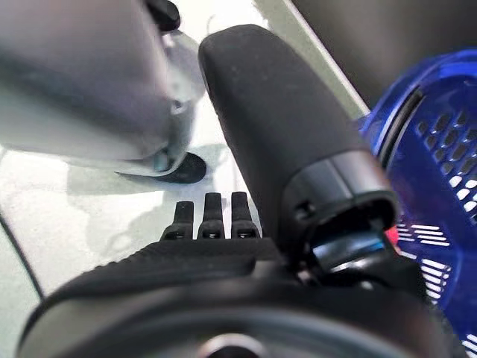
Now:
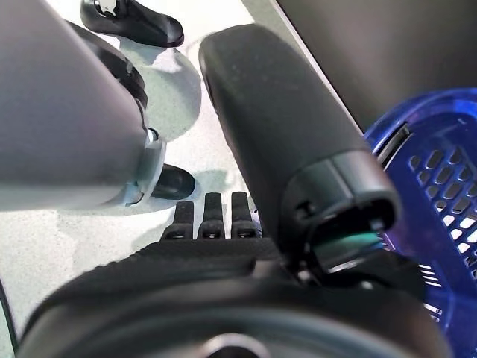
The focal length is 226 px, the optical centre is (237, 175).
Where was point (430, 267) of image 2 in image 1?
[438, 227]
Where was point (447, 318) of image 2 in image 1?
[456, 272]
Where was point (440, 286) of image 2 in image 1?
[448, 244]
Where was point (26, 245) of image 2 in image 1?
[51, 236]
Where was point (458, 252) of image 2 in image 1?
[465, 211]
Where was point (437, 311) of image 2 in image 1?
[445, 268]
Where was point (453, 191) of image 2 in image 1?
[459, 152]
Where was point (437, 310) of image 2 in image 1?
[445, 267]
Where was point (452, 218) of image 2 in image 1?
[459, 178]
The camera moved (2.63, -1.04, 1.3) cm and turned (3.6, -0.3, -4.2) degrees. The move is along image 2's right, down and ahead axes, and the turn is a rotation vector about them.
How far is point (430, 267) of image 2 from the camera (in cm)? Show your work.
Same point in image 1: (438, 227)
Lens distortion: small
With the camera's turn undone = (438, 227) rotated by (-3.6, 0.3, 4.2) degrees = (439, 258)
Parallax in x = 439 − 430 = 9 px, too small to triangulate
Depth by eye ≈ 41.5 cm
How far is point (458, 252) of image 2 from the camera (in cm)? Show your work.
Same point in image 1: (465, 211)
Lens distortion: small
With the camera's turn undone = (465, 211) rotated by (-3.6, 0.3, 4.2) degrees = (467, 243)
Parallax in x = 467 − 458 = 9 px, too small to triangulate
Depth by eye ≈ 36.7 cm
